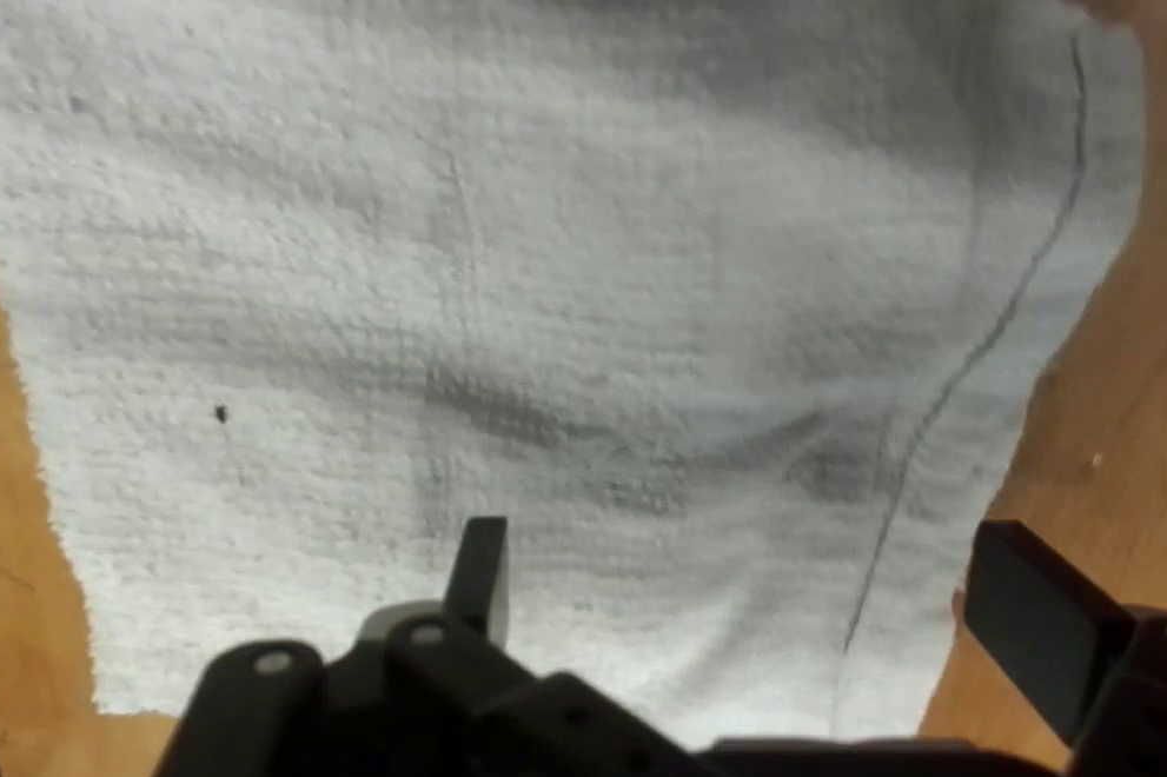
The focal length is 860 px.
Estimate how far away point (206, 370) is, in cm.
19.2
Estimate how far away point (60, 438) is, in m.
0.207
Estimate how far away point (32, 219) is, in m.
0.179
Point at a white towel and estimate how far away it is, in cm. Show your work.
Position in the image: (528, 271)
Edges: (20, 373), (1040, 373)
Span in the image = 1040 - 20 = 1020 px
Actual span ~ 22.7 cm
Depth = focal length * actual span / span in the image = 860 * 22.7 / 1020 = 19.1 cm
